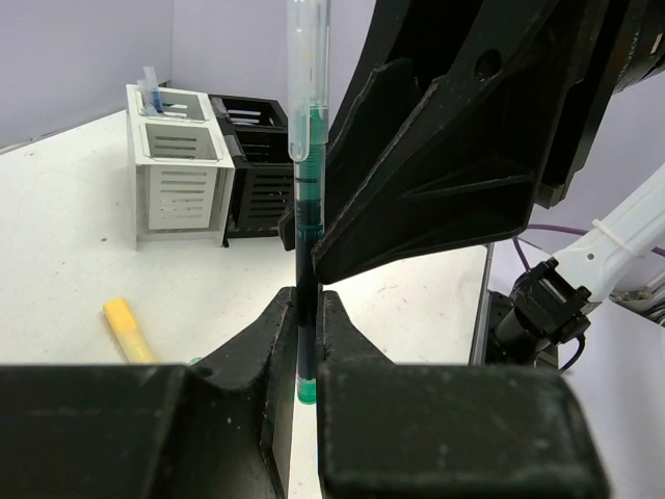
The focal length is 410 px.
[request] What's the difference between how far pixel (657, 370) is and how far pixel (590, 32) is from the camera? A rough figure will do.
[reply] Approx. 52 cm.
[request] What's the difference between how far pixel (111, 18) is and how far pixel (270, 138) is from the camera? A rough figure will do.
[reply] Approx. 12 cm.
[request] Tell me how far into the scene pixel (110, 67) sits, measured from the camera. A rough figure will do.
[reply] Approx. 72 cm.
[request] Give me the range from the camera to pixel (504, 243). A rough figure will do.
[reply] Approx. 76 cm.
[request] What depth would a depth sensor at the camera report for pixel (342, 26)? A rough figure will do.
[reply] Approx. 69 cm.
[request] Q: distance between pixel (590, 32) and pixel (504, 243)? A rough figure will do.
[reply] Approx. 71 cm.
